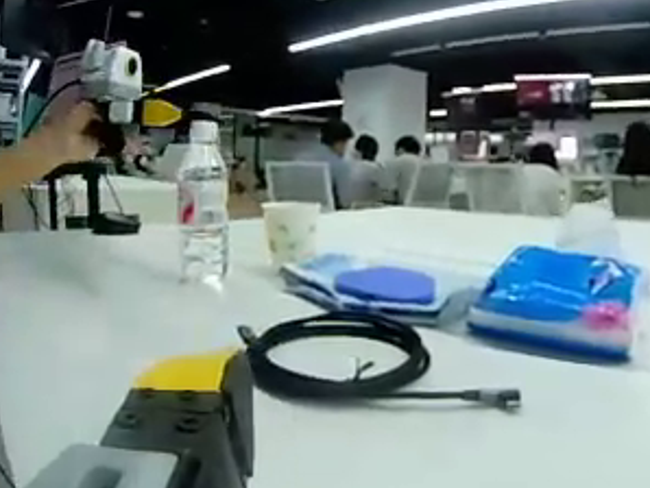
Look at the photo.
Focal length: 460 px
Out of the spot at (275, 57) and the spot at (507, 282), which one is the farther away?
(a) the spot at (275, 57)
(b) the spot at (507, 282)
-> (a)
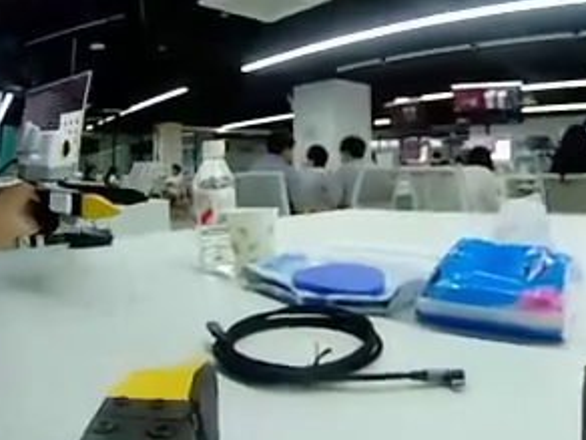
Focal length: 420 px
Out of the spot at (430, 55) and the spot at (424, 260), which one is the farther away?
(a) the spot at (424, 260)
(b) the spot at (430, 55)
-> (b)
